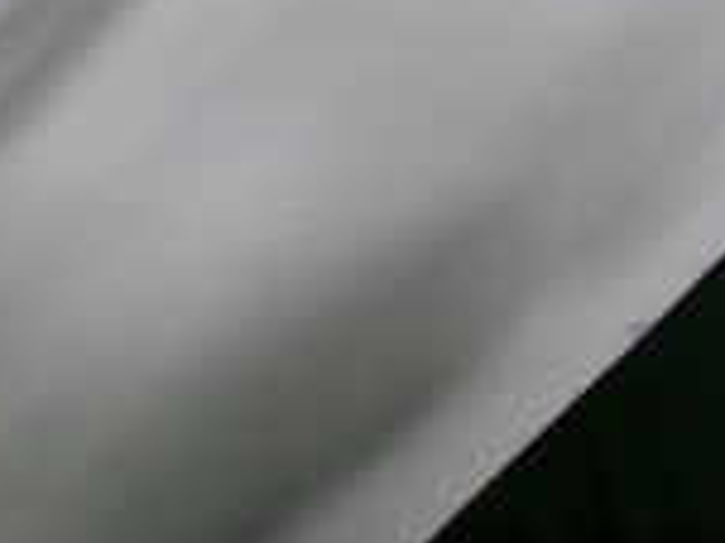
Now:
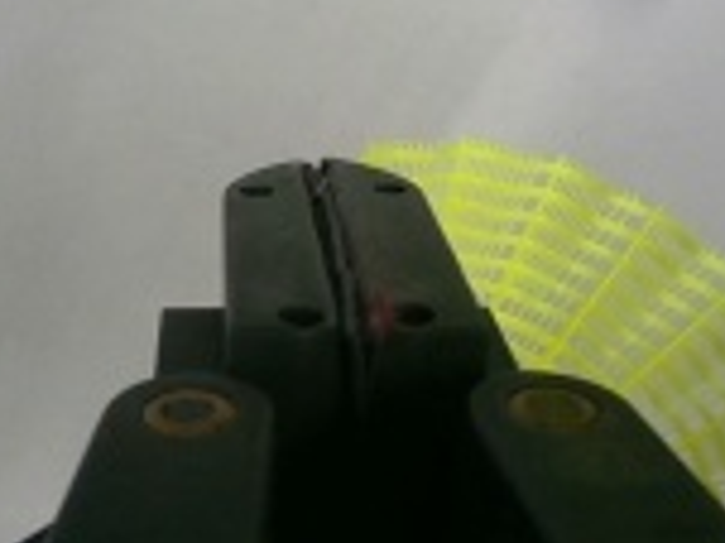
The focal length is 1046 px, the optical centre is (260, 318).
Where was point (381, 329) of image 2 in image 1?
moved
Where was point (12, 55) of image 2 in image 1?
out of view
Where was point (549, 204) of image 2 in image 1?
out of view
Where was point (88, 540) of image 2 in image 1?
on the gripper
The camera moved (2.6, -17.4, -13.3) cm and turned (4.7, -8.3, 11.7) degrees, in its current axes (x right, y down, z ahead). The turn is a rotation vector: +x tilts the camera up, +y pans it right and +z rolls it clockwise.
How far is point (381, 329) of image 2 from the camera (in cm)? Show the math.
In image 1: it moved, so can't triangulate
Estimated depth: about 8.7 cm
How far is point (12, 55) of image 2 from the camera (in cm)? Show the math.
In image 1: out of view, so can't triangulate
Estimated depth: about 18.7 cm
